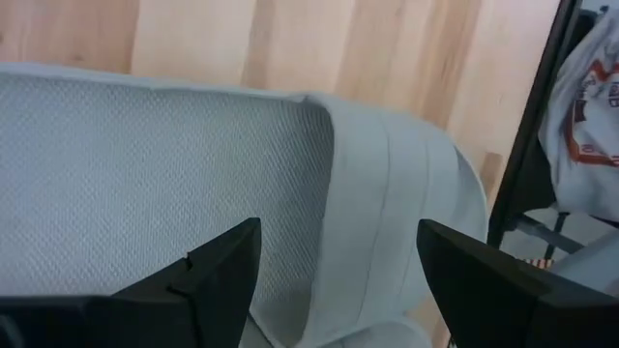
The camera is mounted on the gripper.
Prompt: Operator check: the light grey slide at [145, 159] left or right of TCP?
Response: Left, judging by the image.

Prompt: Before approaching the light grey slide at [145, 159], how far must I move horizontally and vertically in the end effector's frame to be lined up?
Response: Shift 6.8 cm to the left and 2.4 cm up.

